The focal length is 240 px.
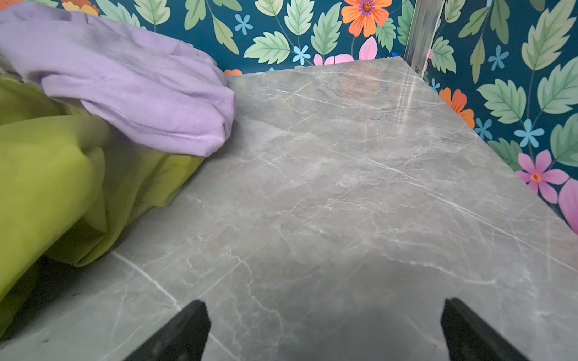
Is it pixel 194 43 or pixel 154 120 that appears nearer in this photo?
pixel 154 120

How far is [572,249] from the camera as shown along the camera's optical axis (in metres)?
0.161

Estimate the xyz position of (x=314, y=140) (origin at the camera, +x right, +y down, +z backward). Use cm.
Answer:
(3.2, -4.5, -28.0)

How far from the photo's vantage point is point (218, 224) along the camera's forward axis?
220 mm

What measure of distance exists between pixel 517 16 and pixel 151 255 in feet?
1.474

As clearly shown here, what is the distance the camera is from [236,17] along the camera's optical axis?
38.2cm

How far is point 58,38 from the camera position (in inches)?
8.44

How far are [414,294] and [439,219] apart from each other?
6.9 cm

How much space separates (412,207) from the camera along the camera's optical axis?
206mm

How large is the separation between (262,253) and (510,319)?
0.179m

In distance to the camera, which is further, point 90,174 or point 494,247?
point 494,247

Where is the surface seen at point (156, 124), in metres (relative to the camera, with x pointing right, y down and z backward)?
(-0.106, -0.044, -0.213)

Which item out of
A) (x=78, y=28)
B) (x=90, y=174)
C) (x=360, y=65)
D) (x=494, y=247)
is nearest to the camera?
(x=90, y=174)

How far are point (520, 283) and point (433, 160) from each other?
0.414 feet

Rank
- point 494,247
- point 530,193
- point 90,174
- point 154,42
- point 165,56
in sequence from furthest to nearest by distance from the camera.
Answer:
point 154,42 > point 165,56 > point 530,193 > point 494,247 > point 90,174

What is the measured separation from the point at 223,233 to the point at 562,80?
1.208 feet

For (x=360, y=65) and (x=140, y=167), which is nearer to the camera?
(x=140, y=167)

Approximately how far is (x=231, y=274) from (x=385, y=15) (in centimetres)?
44.4

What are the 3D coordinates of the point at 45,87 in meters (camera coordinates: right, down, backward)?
(-0.187, -0.068, -0.215)

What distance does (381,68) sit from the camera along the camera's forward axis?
1.243 feet

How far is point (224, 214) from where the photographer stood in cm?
22.7

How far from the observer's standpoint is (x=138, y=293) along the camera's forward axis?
0.628ft

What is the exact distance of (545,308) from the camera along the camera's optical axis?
141mm
